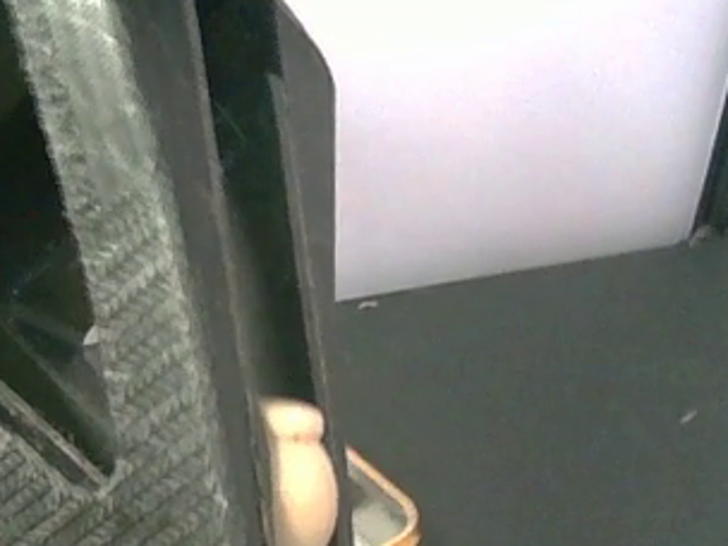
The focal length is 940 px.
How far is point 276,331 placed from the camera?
0.316ft

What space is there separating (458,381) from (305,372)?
1.761ft

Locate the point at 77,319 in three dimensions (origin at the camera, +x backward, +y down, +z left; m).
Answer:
(-0.119, 0.006, 0.037)

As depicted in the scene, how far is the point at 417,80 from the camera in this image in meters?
0.72

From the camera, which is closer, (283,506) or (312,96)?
(283,506)

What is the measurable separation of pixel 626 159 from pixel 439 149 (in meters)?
0.17

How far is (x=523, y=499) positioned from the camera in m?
0.53

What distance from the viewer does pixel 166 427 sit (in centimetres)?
7.7

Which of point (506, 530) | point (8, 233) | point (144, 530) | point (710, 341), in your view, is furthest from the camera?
point (710, 341)

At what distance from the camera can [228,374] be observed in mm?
79

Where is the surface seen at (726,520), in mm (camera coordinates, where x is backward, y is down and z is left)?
(-519, 133, -192)

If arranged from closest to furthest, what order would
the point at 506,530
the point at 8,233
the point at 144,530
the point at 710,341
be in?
the point at 144,530, the point at 8,233, the point at 506,530, the point at 710,341

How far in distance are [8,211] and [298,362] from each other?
0.04 meters

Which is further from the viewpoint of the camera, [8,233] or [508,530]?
[508,530]

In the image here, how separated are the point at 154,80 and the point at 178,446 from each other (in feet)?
0.10

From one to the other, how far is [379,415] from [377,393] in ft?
0.08

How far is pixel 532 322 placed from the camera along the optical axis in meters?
0.69

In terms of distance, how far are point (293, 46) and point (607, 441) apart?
1.623ft

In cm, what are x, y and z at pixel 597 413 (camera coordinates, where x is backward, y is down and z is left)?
(-59.9, 8.8, -14.3)

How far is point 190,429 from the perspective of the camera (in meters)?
0.08

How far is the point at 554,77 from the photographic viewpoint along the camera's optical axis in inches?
30.06

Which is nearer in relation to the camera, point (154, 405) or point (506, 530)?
point (154, 405)

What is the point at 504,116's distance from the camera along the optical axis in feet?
2.51
